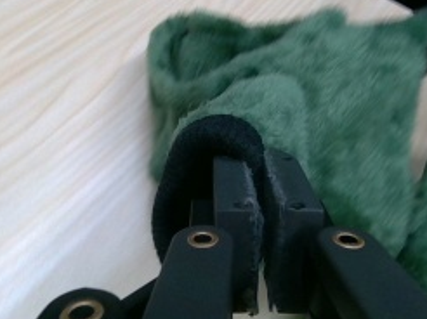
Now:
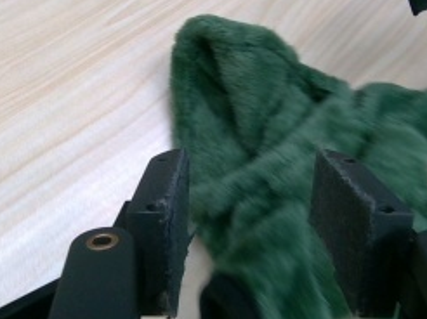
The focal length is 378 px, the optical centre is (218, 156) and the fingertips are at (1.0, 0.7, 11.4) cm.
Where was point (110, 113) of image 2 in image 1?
[10, 142]
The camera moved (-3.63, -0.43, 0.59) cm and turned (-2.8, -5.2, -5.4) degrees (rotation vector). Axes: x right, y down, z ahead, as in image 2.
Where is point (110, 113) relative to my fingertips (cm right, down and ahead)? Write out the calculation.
Same point in image 1: (10, 142)
Lens distortion: small
Without the rotation = (10, 142) rotated by (2.8, 5.2, 5.4) degrees = (55, 107)
Parallax in x = 55 − 110 = -55 px
Pixels from centre = 55 − 218 = -163 px
Depth = (focal length × move right − pixels from centre × move ahead) ÷ parallax = (378 × (-3.63) − (-163) × 0.59) ÷ (-55) = (-1372.14 − (-96.17)) ÷ (-55) = -1275.97 ÷ (-55) = 23.2 cm
Right of the camera = (x − centre x) × depth ÷ focal length = (110 − 218) × 23.2 ÷ 378 = -6.6 cm
Down from the camera = (y − centre y) × depth ÷ focal length = (113 − 156) × 23.2 ÷ 378 = -2.6 cm
Offset = (right, down, depth) − fingertips = (-6.6, -2.6, 23.2) − (1.0, 0.7, 11.4) = (-7.6, -3.3, 11.8) cm
Is that point where the fingertips would close? no
